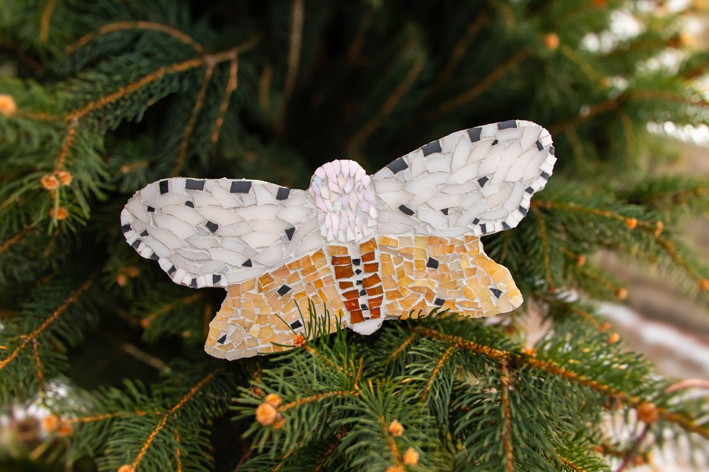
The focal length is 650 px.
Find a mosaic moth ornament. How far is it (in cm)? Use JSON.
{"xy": [347, 236], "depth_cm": 26.6}
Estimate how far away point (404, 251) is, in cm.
27.2
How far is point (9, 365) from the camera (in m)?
0.260
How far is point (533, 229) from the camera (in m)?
0.301
